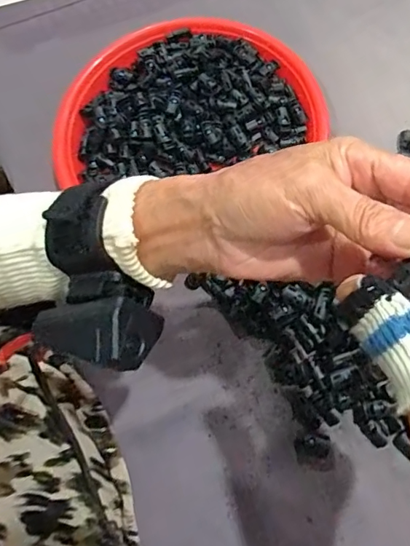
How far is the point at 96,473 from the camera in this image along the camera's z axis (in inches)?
16.69

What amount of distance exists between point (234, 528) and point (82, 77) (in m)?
0.410

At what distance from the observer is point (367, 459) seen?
0.413 metres

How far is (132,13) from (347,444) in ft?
1.593

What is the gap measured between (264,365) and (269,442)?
0.055 meters

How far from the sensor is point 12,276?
30.5 cm

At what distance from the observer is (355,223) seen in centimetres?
19.2

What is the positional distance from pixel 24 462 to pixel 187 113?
0.974ft

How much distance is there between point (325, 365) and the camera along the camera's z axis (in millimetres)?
405

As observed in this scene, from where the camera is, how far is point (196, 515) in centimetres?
42.0

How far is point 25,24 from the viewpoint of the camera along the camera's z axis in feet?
1.705

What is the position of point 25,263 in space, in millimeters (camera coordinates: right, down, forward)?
(-99, -11, 295)

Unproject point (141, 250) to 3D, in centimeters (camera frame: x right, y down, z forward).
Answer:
(-3.2, -1.6, 26.6)

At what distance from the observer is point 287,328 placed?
1.400ft

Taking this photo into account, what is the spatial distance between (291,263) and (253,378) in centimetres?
21.1

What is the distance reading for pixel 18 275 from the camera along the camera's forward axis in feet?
0.999

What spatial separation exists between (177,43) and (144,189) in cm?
29.0

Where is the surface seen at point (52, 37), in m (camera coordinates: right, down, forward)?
(-0.169, -0.260, 0.503)
